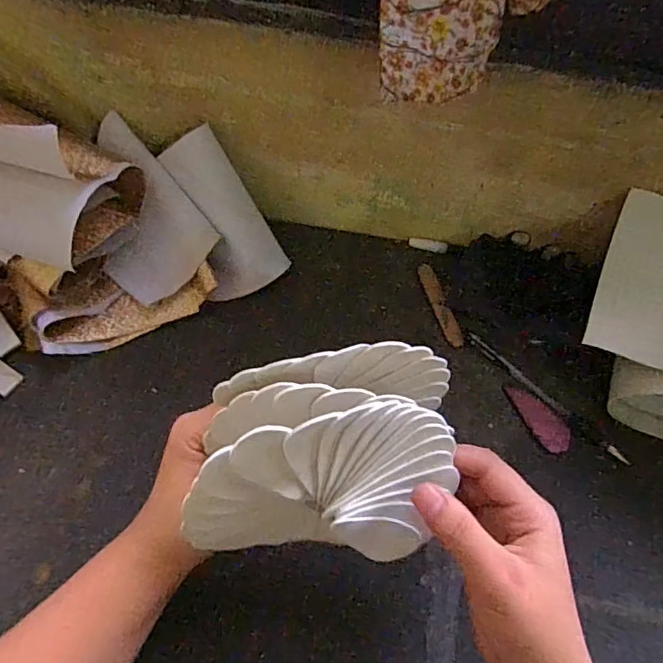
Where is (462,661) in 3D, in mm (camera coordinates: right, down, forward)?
(83, 208, 332)

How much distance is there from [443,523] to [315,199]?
0.324 m

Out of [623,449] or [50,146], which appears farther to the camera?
[623,449]

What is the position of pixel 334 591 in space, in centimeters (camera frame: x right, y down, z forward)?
(0.2, 18.0, 36.6)

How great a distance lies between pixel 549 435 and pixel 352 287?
0.686ft

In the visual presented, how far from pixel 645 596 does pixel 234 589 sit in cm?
28.2

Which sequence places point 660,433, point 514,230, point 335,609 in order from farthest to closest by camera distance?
point 514,230
point 660,433
point 335,609

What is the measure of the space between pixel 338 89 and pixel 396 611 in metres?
0.383

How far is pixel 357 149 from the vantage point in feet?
1.463

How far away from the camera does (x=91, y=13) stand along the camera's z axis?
1.298ft

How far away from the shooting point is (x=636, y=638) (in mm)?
349

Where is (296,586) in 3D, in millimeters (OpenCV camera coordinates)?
(-24, 177, 367)

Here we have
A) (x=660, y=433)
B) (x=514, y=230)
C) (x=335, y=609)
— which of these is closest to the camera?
(x=335, y=609)

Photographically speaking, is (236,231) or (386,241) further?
(386,241)

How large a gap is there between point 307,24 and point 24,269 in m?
0.290

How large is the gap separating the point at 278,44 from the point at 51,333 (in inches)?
11.28

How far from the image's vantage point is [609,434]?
41.2cm

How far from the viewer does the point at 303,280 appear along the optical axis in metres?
0.478

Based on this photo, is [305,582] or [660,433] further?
[660,433]

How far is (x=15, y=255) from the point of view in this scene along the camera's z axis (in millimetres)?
422

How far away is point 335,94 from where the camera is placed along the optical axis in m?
0.409

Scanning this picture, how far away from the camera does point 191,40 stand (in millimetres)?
398

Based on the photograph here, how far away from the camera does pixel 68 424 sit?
41.0 centimetres
